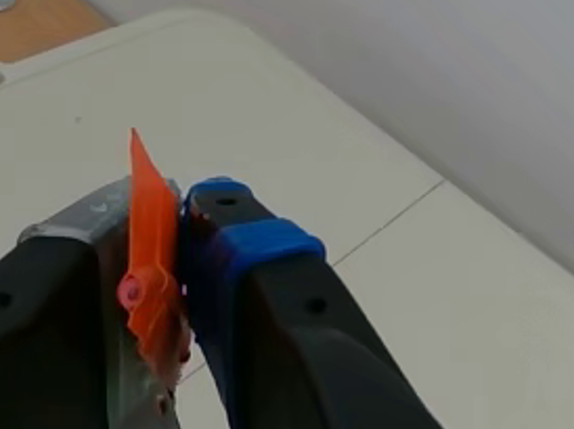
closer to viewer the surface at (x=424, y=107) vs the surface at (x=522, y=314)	the surface at (x=522, y=314)
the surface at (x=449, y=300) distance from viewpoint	55.5 cm
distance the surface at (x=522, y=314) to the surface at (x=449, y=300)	5.4 cm
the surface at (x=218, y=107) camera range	62.5 cm
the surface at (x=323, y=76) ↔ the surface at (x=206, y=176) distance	31.2 cm
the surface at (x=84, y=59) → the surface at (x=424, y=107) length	32.9 cm
